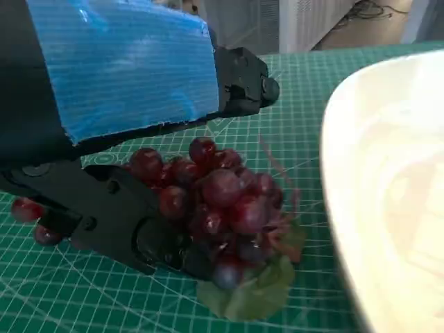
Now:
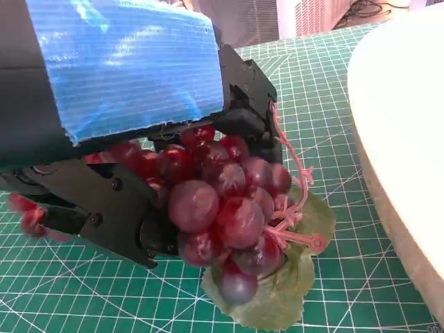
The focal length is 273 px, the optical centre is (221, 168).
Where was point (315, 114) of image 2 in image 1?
[299, 135]
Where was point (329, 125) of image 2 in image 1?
[310, 148]
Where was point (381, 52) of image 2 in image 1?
[358, 93]
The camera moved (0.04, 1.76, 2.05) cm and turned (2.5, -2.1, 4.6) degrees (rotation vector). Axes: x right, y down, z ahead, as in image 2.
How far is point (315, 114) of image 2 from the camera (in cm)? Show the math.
Match in image 1: (299, 135)
Lens distortion: small
Without the rotation = (299, 135) rotated by (-2.5, 2.1, -4.6) degrees = (307, 140)
Parallax in y = 140 - 114 = 26 px
Pixels from centre = 140 - 168 = -28 px
Depth = (focal length · move down - pixels from centre · move ahead) / parallax = (273 · 1.76 - (-28) · 2.05) / 26 = (480.48 - (-57.4)) / 26 = 537.88 / 26 = 20.7 cm
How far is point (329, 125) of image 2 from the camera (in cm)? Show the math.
Match in image 1: (310, 148)
Lens distortion: small
Without the rotation = (310, 148) rotated by (-2.5, 2.1, -4.6) degrees = (319, 152)
Parallax in y = 152 - 125 = 27 px
Pixels from centre = 152 - 168 = -16 px
Depth = (focal length · move down - pixels from centre · move ahead) / parallax = (273 · 1.76 - (-16) · 2.05) / 27 = (480.48 - (-32.8)) / 27 = 513.28 / 27 = 19.0 cm
